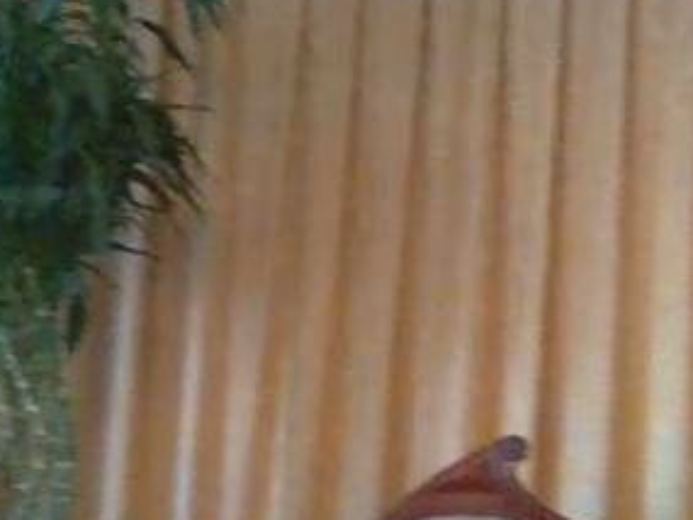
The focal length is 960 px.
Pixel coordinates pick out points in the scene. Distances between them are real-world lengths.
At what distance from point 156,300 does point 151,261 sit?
106mm

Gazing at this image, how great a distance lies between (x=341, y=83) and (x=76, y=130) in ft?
2.896

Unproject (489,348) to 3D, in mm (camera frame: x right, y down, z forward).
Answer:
(362, 227, 2423)

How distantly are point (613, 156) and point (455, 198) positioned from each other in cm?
40.6

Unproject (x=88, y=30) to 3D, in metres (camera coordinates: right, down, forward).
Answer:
(-0.562, -0.499, 2.102)

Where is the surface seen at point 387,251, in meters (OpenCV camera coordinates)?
(0.107, -0.019, 2.502)

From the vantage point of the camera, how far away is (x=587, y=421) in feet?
7.742

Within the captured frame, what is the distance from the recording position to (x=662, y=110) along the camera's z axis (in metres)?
2.444

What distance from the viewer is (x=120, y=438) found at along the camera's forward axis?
2.528 metres

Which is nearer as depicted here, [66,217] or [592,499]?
[66,217]

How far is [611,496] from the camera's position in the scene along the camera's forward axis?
2328mm

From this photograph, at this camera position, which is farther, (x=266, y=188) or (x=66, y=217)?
(x=266, y=188)

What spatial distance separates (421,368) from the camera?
8.019 feet

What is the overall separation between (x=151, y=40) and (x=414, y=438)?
1.279 meters

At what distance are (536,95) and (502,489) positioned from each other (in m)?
1.098

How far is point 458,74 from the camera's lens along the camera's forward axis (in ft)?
8.345

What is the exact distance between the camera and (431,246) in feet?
8.152

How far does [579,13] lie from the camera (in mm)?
2516

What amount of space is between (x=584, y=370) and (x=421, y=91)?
83.7 cm

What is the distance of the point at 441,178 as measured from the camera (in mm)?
2509
